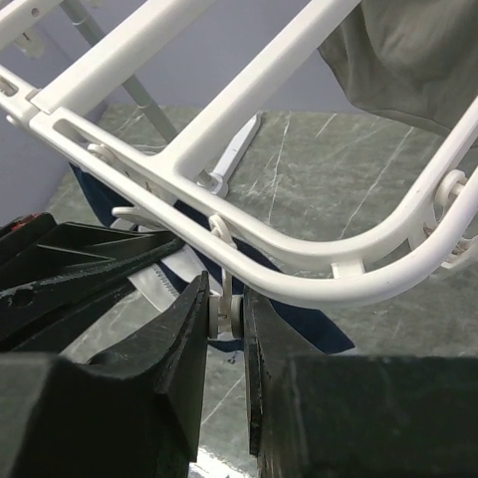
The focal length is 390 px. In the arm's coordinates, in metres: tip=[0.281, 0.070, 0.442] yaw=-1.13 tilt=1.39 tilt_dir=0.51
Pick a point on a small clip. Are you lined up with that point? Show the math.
Small clip: at (225, 317)
Spot straight below the gripper: (364, 401)
Offset right in the image ~ 0.004 m
Offset up in the image ~ -0.015 m (measured in the arm's xy plane; from this camera angle, the point appears above the landing spot)
Image right, in the arm's axes = (cos(yaw), sin(yaw)) = (cos(-1.13), sin(-1.13)) = (0.427, -0.904)
Image up, in the arm's axes = (-sin(yaw), cos(yaw)) = (0.904, 0.427)
Move = offset right * image right + offset up * image up = 0.004 * (0.427, -0.904) + (-0.015) * (0.904, 0.427) = (-0.012, -0.010) m
Goal = tip + move = (0.281, 0.070) + (-0.012, -0.010) = (0.269, 0.060) m
Length of the move = sqrt((-0.012)**2 + (-0.010)**2) = 0.016 m
Lined up (within 0.02 m)? 0.016 < 0.02, so yes
